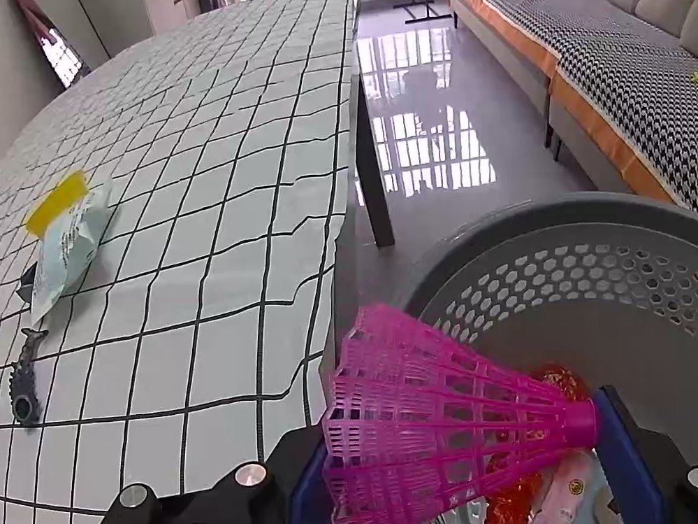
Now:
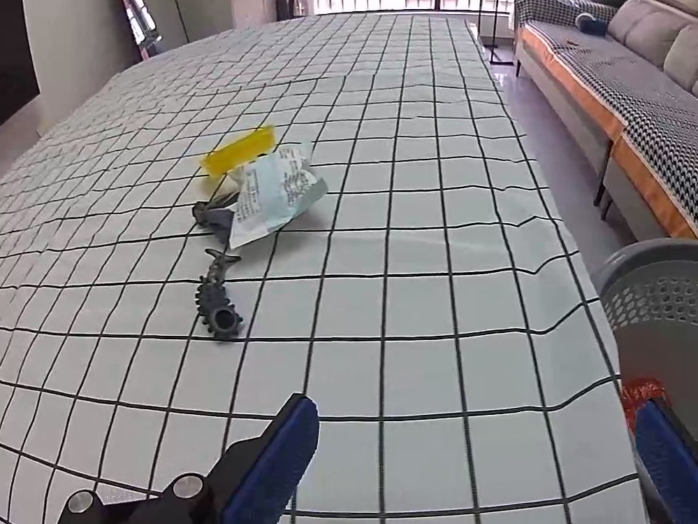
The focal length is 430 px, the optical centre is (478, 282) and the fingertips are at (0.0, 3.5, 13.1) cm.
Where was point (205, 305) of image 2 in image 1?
[13, 393]
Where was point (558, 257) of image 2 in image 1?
[311, 277]
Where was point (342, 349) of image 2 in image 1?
[98, 432]
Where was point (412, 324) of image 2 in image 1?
[152, 396]
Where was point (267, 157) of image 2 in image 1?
[69, 211]
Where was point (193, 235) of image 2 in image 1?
[23, 311]
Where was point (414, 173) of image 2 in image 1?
[207, 186]
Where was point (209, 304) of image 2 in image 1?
[14, 393]
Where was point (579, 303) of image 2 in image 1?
[304, 356]
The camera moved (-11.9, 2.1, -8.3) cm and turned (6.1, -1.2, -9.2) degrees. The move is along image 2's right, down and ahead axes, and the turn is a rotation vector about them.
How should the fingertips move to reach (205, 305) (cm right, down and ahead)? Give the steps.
Same point in image 1: (13, 393)
Lens distortion: too large to triangulate
Estimated depth ~ 20.9 cm
Right of the camera ~ -15.6 cm
Down from the camera ~ 1.3 cm
Offset = (right, down, depth) - fingertips = (-15.6, 1.3, 20.9) - (0.0, 3.5, 13.1) = (-15.6, -2.2, 7.8) cm
Between the fingers? no
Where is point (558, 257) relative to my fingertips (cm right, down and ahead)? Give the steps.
Same point in image 1: (311, 277)
Lens distortion: small
Without the rotation = (311, 277) rotated by (-6.1, 1.2, 9.2) degrees = (320, 297)
Disparity in x = 320 - 558 = -238 px
Pixels from centre = 320 - 478 = -158 px
Depth = (focal length * move right - pixels from centre * move ahead) / disparity = (430 * (-11.9) - (-158) * (-8.3)) / (-238) = (-5117 - 1311.4) / (-238) = -6428.4 / (-238) = 27.0 cm
Right of the camera = (x - centre x) * depth / focal length = (558 - 478) * 27.0 / 430 = 5.0 cm
Down from the camera = (y - centre y) * depth / focal length = (257 - 282) * 27.0 / 430 = -1.6 cm
Offset = (right, down, depth) - fingertips = (5.0, -1.6, 27.0) - (0.0, 3.5, 13.1) = (5.0, -5.1, 13.9) cm
Between the fingers? no
